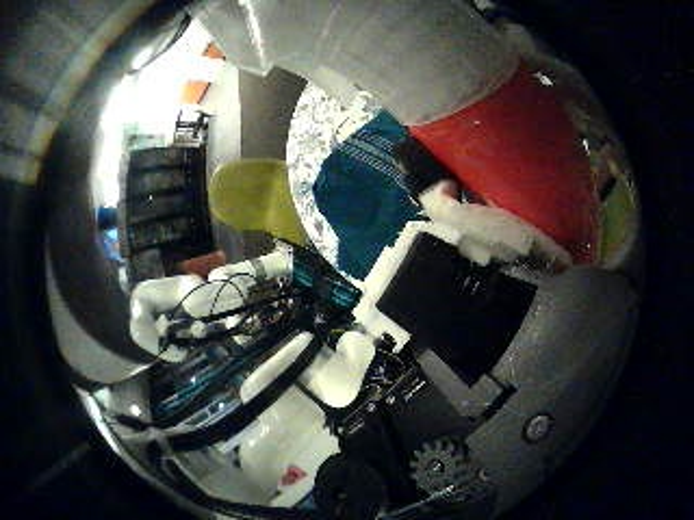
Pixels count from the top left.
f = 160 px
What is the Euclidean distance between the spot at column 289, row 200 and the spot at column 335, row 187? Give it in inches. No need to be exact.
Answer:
29 inches
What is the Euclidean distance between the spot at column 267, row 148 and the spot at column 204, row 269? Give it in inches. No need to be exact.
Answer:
86 inches
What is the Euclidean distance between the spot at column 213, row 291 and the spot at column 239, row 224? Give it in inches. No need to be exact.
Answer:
28 inches
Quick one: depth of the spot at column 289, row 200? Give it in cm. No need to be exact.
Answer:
99 centimeters
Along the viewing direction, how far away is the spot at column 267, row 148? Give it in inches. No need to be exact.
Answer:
66 inches
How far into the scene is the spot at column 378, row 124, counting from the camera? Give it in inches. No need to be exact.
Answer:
11 inches
